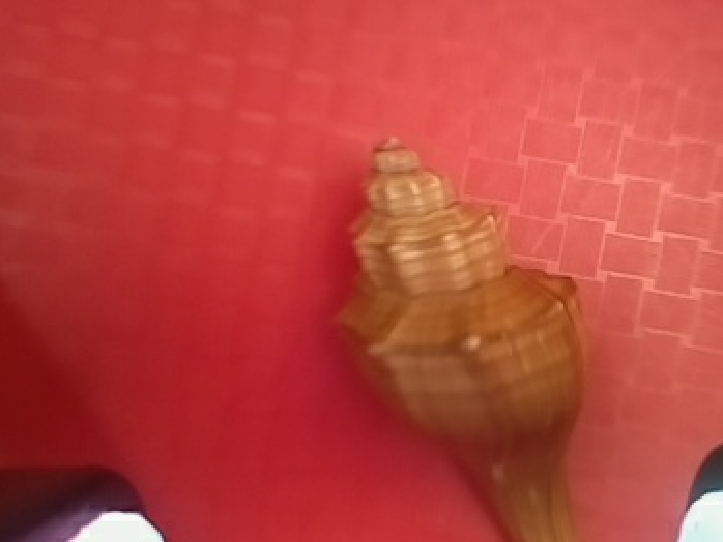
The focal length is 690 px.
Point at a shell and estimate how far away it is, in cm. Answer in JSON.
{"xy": [473, 358], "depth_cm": 9.2}
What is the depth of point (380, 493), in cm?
11.7
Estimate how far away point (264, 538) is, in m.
0.117
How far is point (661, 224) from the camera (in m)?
0.117
